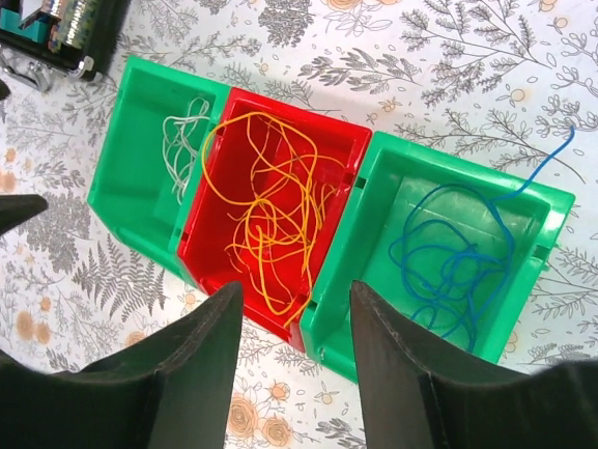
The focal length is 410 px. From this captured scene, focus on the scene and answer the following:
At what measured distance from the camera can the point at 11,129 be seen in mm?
578

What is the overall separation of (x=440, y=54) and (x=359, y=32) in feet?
0.24

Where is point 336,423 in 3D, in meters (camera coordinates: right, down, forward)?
(0.033, 0.175, 0.351)

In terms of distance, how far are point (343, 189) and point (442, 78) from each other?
134 mm

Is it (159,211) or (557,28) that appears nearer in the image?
(557,28)

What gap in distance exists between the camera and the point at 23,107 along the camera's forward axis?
56.7cm

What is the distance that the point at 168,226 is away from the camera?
1.434 ft

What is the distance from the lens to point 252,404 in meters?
0.39

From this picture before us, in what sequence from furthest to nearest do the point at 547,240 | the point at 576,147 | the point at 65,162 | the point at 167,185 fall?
the point at 65,162 → the point at 167,185 → the point at 576,147 → the point at 547,240

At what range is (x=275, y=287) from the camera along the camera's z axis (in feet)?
1.22

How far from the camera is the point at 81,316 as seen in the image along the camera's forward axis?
1.641ft

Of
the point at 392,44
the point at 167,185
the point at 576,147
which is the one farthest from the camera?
the point at 167,185

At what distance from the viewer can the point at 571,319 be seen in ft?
0.92

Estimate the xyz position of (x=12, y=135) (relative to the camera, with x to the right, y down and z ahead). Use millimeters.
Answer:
(-406, -126, 576)

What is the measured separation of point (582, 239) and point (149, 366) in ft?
1.00

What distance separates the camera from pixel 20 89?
0.57m

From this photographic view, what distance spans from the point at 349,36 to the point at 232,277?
0.24 metres

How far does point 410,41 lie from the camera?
336 millimetres

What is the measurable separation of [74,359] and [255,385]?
269 mm

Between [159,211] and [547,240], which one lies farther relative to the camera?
[159,211]

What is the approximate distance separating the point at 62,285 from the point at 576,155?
1.854 feet

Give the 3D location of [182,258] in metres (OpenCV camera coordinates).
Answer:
(-0.095, 0.028, 0.332)

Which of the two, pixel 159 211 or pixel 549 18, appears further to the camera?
pixel 159 211
